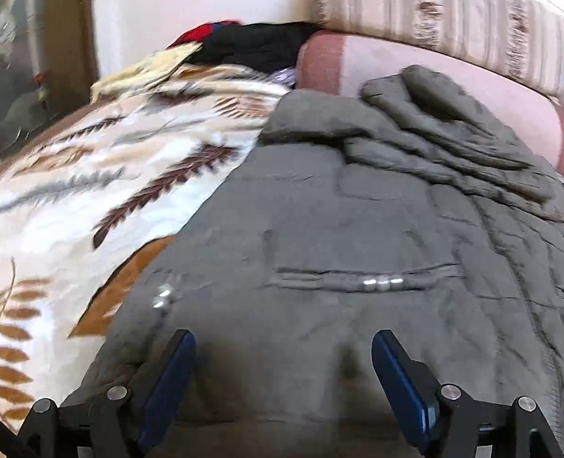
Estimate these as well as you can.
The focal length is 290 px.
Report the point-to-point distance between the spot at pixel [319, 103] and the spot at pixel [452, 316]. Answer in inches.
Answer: They're about 11.8 in apart.
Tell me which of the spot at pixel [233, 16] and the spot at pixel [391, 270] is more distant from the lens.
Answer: the spot at pixel [233, 16]
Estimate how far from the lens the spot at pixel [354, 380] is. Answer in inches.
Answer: It's 4.6 in away.
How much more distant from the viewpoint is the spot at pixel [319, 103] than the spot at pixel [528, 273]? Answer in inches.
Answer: The spot at pixel [319, 103] sits 6.6 in further back.
